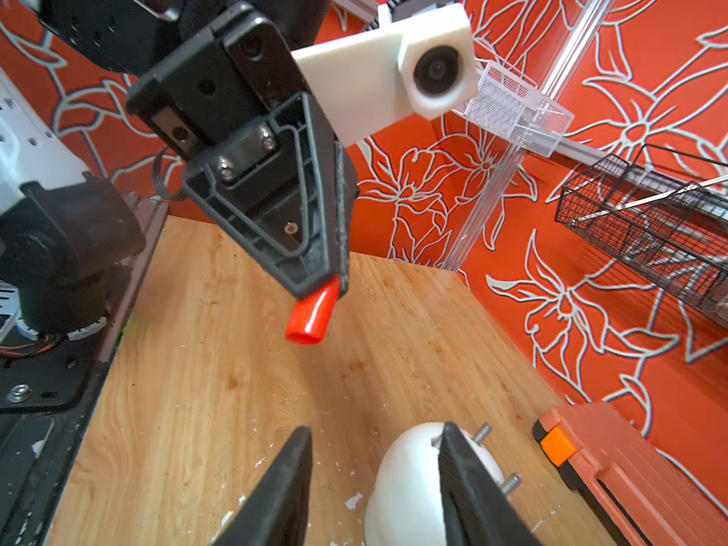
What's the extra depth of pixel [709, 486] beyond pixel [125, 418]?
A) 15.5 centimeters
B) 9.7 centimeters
A)
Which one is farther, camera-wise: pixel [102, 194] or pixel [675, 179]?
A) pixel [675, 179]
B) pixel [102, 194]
A)
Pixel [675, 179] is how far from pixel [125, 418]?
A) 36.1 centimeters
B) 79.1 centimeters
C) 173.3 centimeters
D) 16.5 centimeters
B)
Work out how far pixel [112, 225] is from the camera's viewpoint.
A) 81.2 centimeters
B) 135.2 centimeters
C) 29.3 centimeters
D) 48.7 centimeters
C)
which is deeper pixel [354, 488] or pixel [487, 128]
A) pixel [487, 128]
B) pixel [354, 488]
A)
